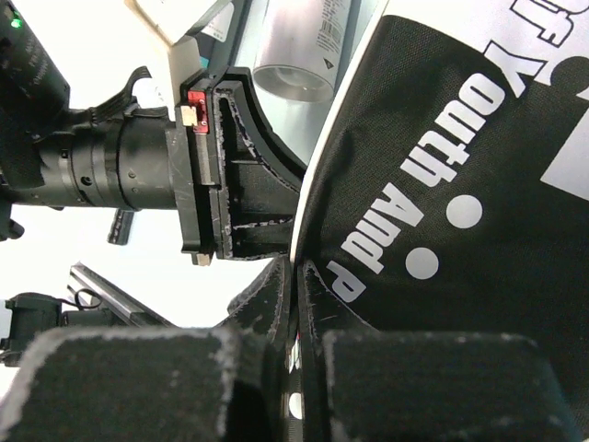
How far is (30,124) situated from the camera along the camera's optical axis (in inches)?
6.60

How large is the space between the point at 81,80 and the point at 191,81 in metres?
0.751

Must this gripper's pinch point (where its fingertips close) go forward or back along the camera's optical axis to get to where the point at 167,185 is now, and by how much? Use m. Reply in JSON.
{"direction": "forward", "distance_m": 0.042}

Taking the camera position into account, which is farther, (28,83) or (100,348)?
(28,83)

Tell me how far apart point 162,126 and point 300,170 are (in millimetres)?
84

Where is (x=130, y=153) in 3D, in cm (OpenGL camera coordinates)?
(-8.8, 3.4, -18.8)

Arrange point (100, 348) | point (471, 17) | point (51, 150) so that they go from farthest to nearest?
point (51, 150), point (471, 17), point (100, 348)

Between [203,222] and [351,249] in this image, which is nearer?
[351,249]

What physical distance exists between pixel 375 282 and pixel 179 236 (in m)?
0.356

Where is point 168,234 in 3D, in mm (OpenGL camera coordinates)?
(-170, -22, -473)

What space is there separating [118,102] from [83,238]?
0.719 meters

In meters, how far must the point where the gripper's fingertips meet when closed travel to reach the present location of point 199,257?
0.075

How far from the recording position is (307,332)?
73mm

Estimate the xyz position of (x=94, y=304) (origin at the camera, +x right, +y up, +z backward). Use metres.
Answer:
(-0.343, -0.148, -0.597)

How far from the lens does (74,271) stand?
758 millimetres

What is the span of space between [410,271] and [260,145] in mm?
99

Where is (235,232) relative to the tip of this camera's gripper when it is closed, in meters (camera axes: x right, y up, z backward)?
(-0.034, 0.008, -0.055)

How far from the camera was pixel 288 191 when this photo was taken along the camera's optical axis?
200 millimetres

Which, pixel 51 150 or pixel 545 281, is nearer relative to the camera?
pixel 545 281

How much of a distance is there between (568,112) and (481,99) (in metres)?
0.031

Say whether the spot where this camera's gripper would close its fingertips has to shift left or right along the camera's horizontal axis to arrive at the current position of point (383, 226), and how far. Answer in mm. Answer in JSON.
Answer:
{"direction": "right", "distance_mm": 37}

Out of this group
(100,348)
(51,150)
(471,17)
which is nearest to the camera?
(100,348)

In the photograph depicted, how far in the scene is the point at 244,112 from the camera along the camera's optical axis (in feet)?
0.586

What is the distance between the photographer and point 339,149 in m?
0.144

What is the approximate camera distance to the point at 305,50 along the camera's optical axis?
25.5 centimetres

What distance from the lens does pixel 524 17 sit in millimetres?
132

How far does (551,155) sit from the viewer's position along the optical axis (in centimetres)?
13.4
